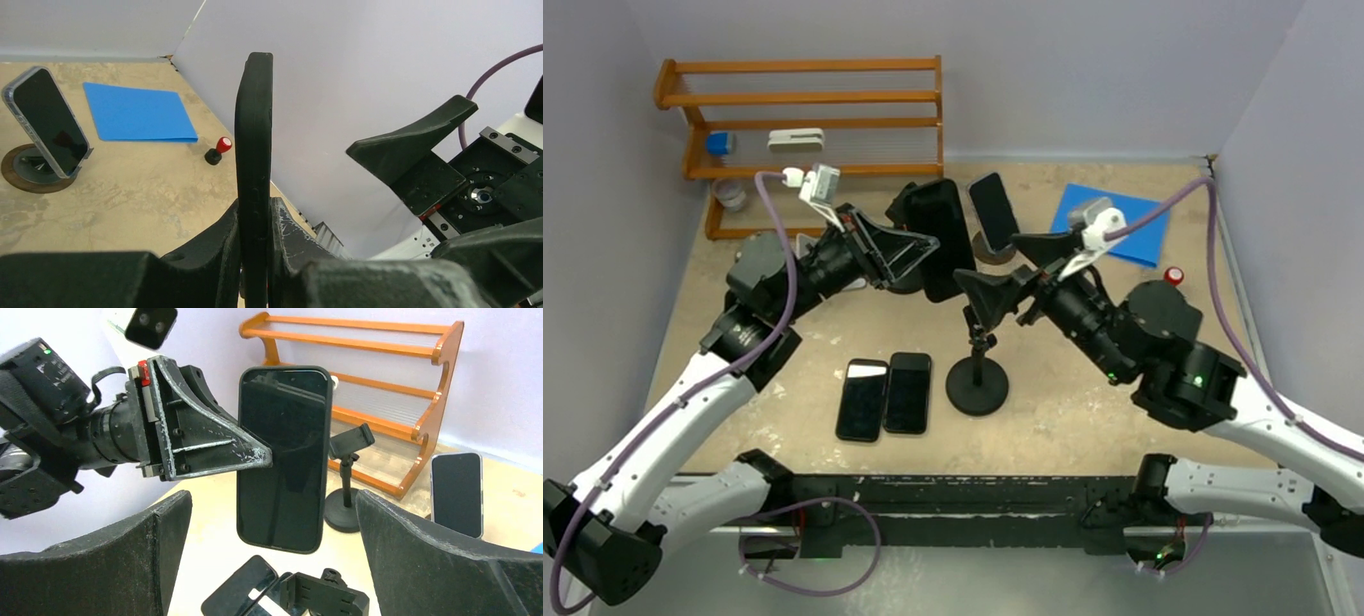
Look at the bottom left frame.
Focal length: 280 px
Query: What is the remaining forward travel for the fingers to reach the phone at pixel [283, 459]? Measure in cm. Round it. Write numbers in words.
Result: six centimetres
